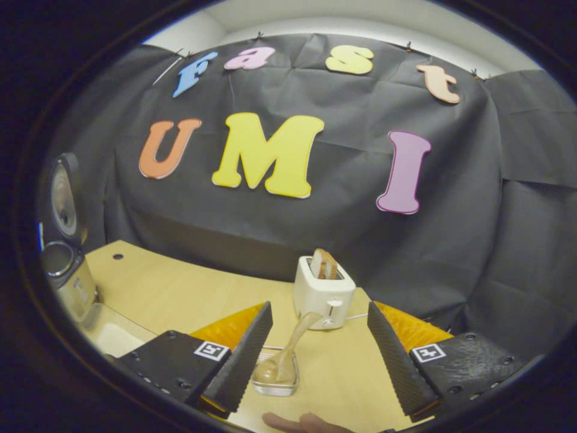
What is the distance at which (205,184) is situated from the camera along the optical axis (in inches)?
25.75

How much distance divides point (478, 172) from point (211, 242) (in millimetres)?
1033

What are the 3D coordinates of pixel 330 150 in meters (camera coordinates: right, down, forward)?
(0.128, -0.242, 0.592)

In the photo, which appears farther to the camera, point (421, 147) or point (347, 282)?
point (421, 147)

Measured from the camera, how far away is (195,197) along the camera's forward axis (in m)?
0.661

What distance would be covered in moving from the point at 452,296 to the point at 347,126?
82.6 centimetres

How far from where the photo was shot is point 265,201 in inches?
25.01

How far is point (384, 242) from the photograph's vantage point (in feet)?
1.965

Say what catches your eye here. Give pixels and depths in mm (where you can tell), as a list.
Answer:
- wooden spoon (297, 335): 252 mm
- white toaster (323, 297): 400 mm
- wire chopstick holder (276, 388)

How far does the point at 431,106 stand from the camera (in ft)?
1.604

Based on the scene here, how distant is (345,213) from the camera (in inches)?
23.66

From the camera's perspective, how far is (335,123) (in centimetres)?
58.3

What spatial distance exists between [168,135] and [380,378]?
1040mm

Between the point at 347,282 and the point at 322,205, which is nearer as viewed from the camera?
the point at 347,282

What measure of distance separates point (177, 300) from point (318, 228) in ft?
1.645

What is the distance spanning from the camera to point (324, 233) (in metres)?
0.621

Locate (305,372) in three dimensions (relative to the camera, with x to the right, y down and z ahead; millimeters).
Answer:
(16, 341, 268)

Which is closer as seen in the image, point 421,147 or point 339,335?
point 339,335
